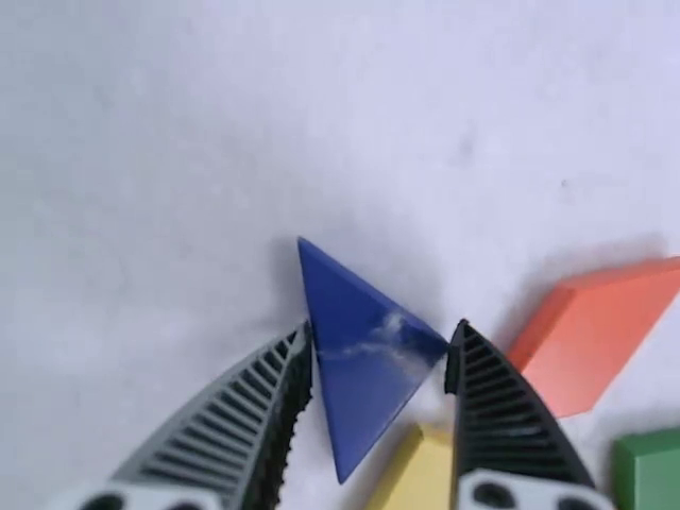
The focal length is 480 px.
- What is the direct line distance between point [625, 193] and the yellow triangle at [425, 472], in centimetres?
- approx. 8.9 cm
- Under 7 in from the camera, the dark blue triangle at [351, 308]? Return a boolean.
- true
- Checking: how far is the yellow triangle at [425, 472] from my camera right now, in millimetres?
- approx. 126 mm
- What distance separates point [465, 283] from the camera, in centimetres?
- approx. 12.6 cm
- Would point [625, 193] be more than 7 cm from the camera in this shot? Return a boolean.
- true
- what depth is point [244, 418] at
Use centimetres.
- approx. 9.1 cm
